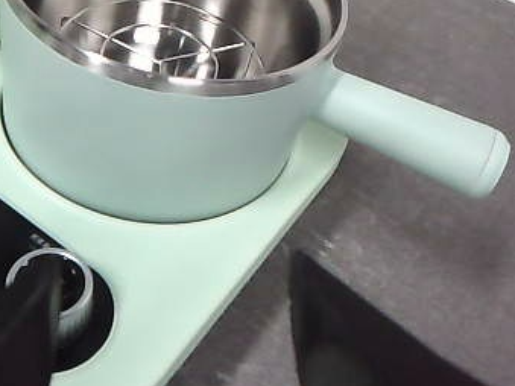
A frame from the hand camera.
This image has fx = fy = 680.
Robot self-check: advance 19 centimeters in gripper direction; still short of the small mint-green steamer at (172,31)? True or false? true
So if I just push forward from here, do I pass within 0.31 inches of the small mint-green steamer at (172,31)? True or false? false
